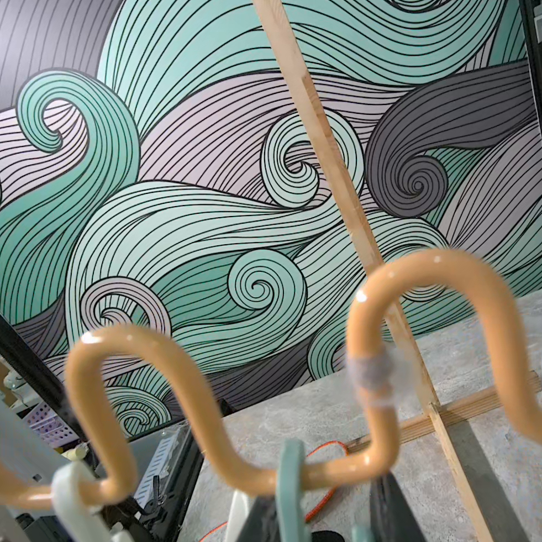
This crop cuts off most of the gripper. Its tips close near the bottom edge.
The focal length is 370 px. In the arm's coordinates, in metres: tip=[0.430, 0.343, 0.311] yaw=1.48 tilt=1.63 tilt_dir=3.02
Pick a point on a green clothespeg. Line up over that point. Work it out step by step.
Green clothespeg: pixel (294, 496)
Going straight down, the gripper lands at: (326, 519)
Error right in the picture ≈ 0.002 m
Error up in the picture ≈ -0.011 m, ignoring height (the point only appears above the landing spot because of the viewpoint)
Picture right, in the arm's axes = (cos(yaw), sin(yaw)) = (cos(1.48), sin(1.48)) = (0.091, 0.996)
Picture up, in the arm's axes = (-sin(yaw), cos(yaw)) = (-0.996, 0.091)
Move = error right · picture right + error up · picture up = 0.002 · (0.091, 0.996) + (-0.011) · (-0.996, 0.091) = (0.011, 0.001) m
Goal = tip + move = (0.430, 0.343) + (0.011, 0.001) = (0.441, 0.344) m
Distance to move = √(0.011² + 0.001²) = 0.011 m
Already lined up (within 0.02 m)? 0.011 < 0.02, so yes
